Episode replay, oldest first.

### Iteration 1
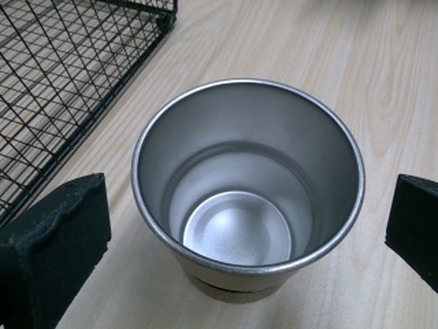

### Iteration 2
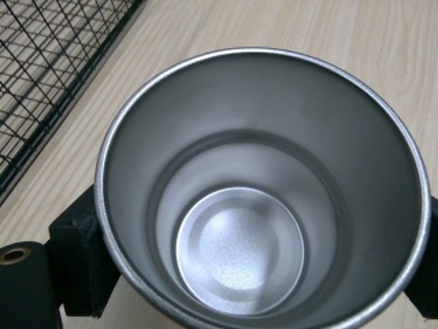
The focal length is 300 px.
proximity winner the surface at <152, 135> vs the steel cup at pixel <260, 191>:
the surface at <152, 135>
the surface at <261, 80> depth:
3.3 inches
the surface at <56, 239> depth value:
2.5 inches
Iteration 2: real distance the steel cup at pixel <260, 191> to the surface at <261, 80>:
2.0 inches
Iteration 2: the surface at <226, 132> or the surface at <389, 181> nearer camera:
the surface at <389, 181>
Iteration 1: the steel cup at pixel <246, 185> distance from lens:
6.8 inches
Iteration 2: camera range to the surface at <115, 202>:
2.7 inches
